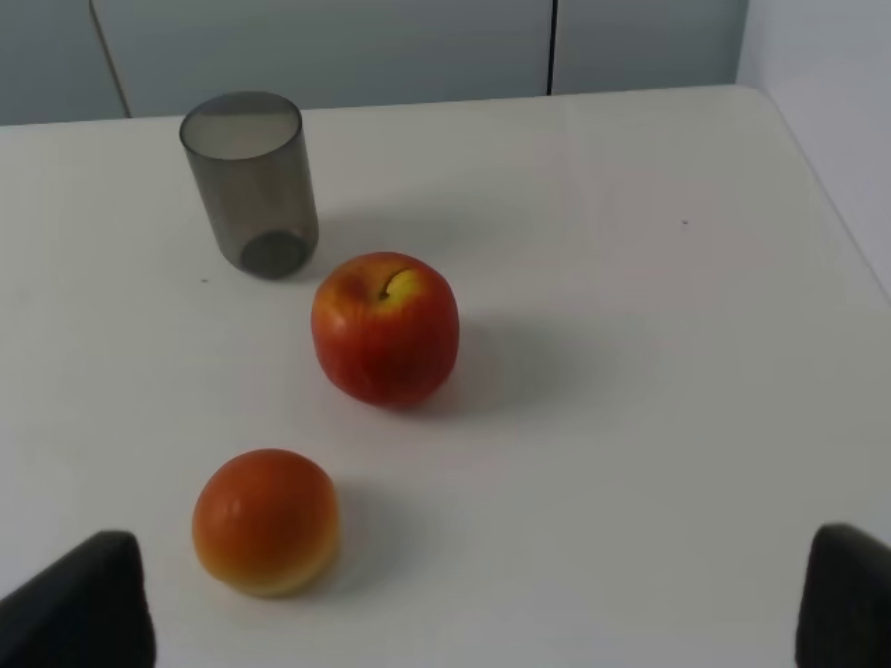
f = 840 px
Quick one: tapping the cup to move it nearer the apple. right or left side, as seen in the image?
left
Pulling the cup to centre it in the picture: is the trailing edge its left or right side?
left
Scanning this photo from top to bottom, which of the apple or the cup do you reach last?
the apple
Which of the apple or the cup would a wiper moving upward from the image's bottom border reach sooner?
the apple
